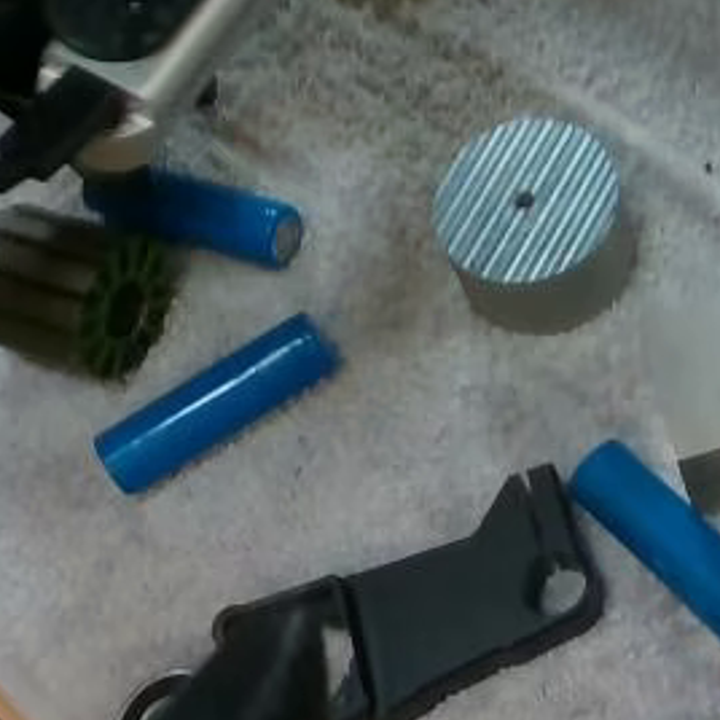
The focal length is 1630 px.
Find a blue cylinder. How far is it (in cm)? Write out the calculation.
Position in the image: (691, 557)
Edges: (664, 580), (713, 527)
Apparent size = sqrt((713 - 664)^2 + (580 - 527)^2) = 72 px
Actual size: about 1.7 cm
Distance from the camera = focal length * actual size / apparent size = 1630 * 1.7 / 72 = 38.5 cm
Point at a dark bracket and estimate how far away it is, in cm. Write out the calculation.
Position in the image: (433, 619)
Edges: (391, 566), (450, 695)
Apparent size = sqrt((450 - 391)^2 + (695 - 566)^2) = 142 px
Actual size: about 3.3 cm
Distance from the camera = focal length * actual size / apparent size = 1630 * 3.3 / 142 = 37.9 cm
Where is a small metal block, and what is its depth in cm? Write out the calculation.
Position in the image: (530, 221)
Edges: (492, 130), (584, 321)
Apparent size = sqrt((584 - 492)^2 + (321 - 130)^2) = 212 px
Actual size: about 5.6 cm
Distance from the camera = focal length * actual size / apparent size = 1630 * 5.6 / 212 = 43.1 cm
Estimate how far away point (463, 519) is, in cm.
41.2
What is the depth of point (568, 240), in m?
0.411
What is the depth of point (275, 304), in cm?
45.5
